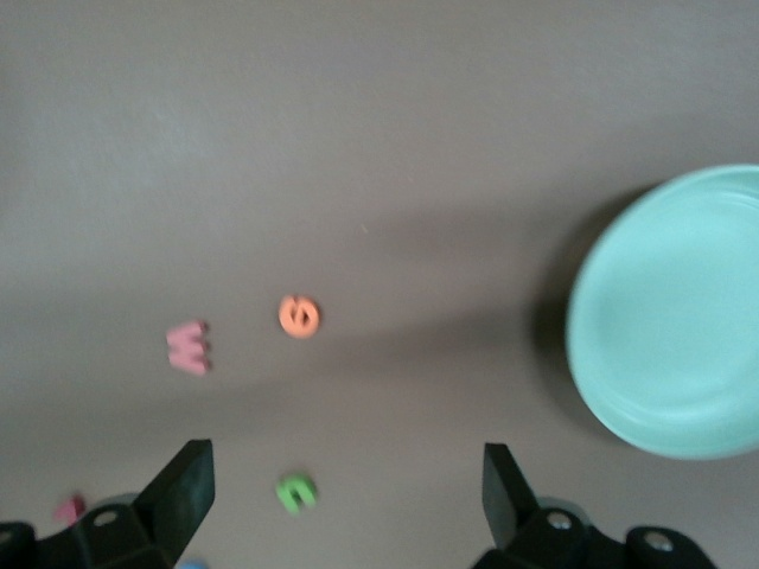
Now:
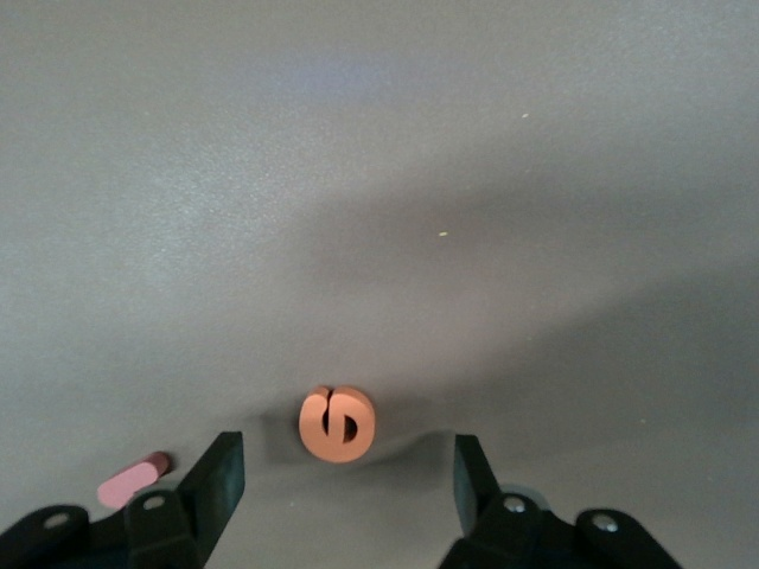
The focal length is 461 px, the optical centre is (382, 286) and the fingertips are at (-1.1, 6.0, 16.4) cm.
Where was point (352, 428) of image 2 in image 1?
[307, 319]
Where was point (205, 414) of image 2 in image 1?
[228, 303]
